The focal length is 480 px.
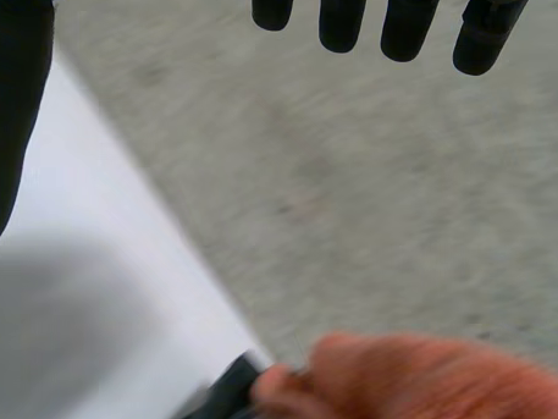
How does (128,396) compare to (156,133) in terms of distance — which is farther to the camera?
(156,133)

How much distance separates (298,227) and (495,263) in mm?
208

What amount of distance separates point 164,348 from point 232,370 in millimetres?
63

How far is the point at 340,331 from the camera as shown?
20.90 inches

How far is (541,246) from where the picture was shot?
508mm

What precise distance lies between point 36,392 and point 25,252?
0.081 meters

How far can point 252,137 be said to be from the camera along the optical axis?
0.515 metres

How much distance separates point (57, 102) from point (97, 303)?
22.7 cm

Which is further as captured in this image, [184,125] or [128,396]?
[184,125]

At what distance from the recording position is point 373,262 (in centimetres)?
52.0

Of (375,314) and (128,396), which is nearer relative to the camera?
(128,396)

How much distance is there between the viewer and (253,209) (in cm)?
52.3

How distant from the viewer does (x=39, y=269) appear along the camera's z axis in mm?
253

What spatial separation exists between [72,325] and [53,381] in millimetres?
41

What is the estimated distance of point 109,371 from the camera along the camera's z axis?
0.832 ft

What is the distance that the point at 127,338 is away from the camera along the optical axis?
11.43 inches

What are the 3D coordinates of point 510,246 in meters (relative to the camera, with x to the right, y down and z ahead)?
(0.240, 0.038, 0.509)

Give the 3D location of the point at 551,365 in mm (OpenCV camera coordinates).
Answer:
(289, 167, 521)

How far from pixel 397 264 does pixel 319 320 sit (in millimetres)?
104

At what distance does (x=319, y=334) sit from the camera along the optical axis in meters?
0.532

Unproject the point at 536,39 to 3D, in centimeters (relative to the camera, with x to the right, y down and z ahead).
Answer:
(25.2, -16.6, 48.8)
